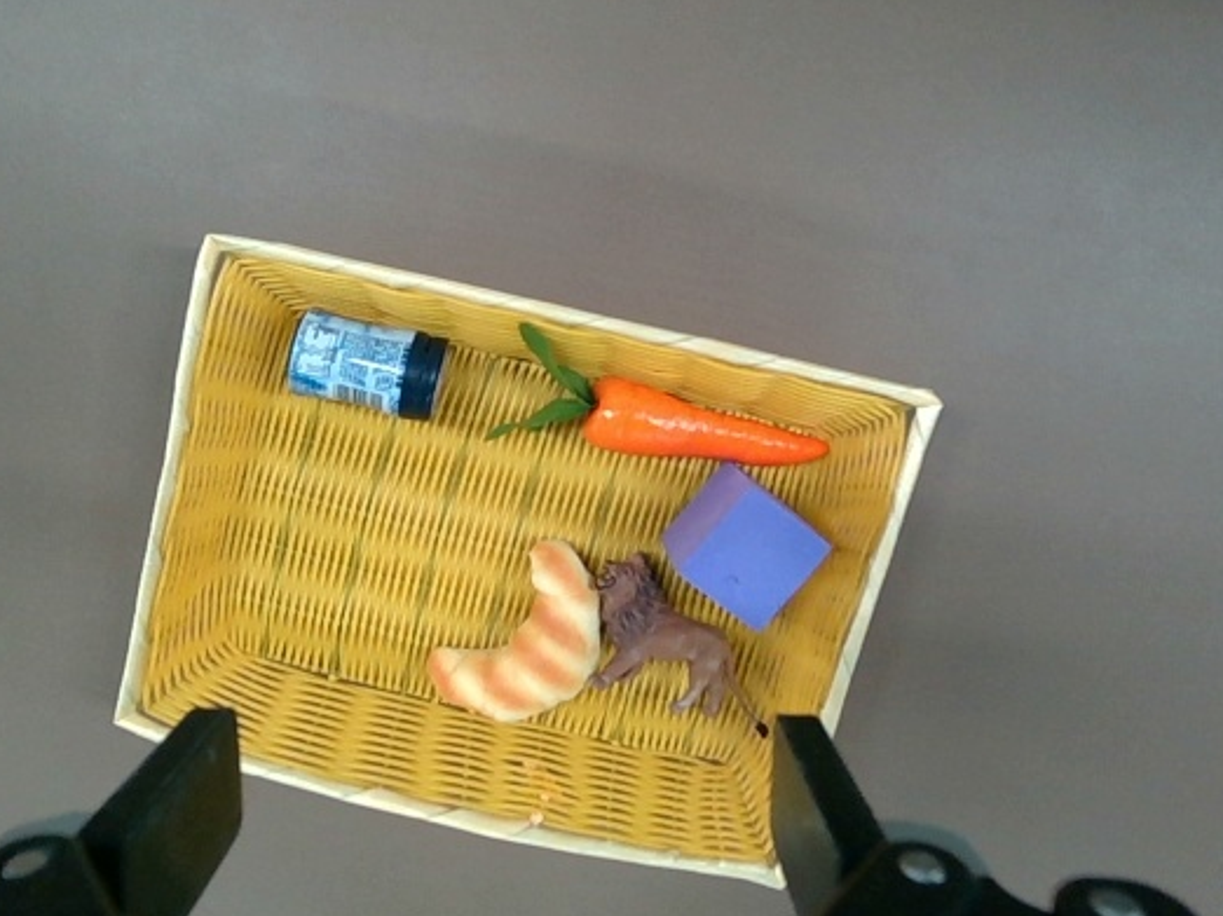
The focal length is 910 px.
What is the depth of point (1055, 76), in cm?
50.6
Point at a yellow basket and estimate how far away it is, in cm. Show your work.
Location: (265, 612)
Edges: (460, 823), (573, 311)
Span in pixels = √((573 − 460)² + (823 − 311)²) = 524 px
Actual span ≈ 28.5 cm
Distance from the camera = focal length × actual span / span in pixels = 910 × 28.5 / 524 = 49.5 cm
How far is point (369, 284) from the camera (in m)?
0.46
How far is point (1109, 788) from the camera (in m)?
0.56
